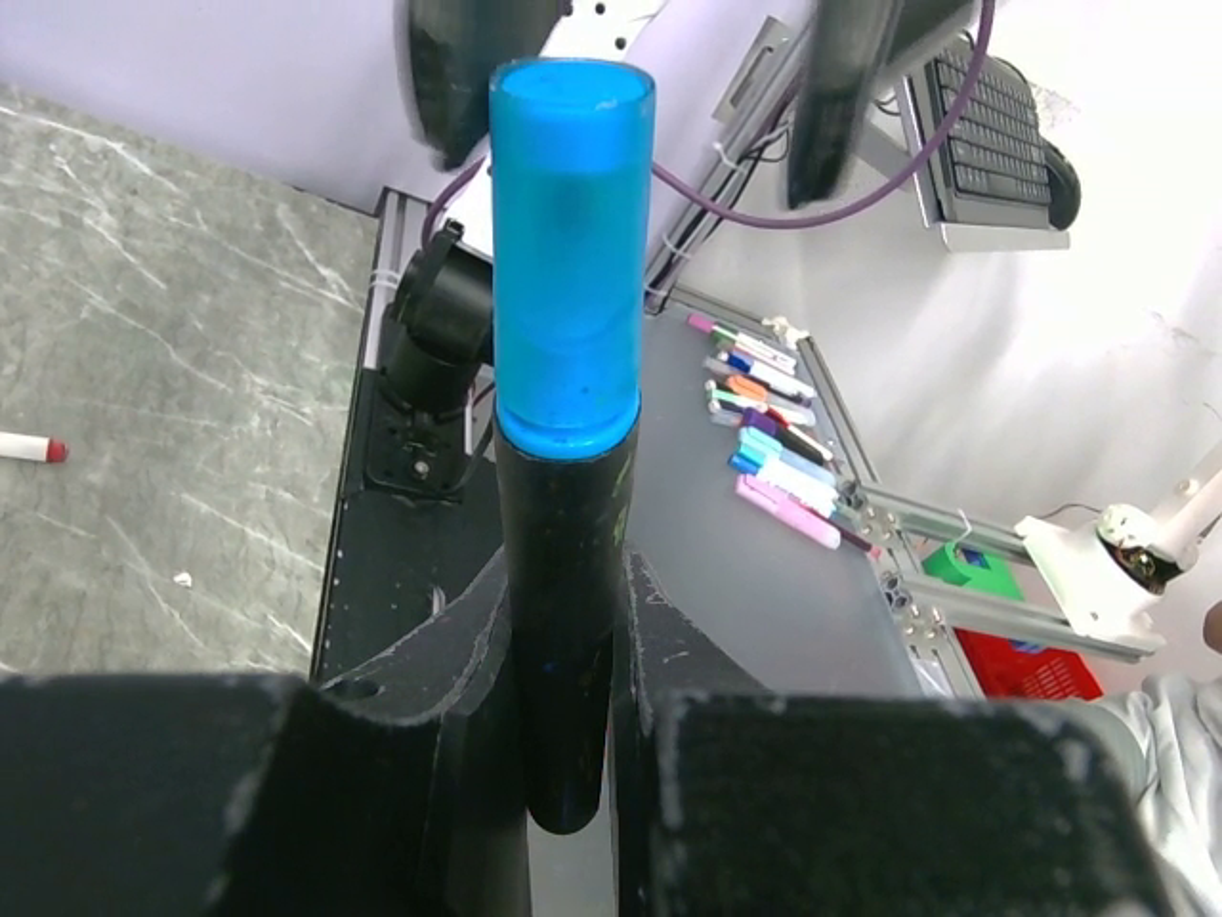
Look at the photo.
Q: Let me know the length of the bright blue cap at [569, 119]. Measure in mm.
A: That's around 39 millimetres.
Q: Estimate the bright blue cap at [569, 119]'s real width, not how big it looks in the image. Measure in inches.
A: It's about 0.6 inches across.
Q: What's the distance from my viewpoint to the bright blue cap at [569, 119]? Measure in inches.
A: I'd say 2.5 inches.
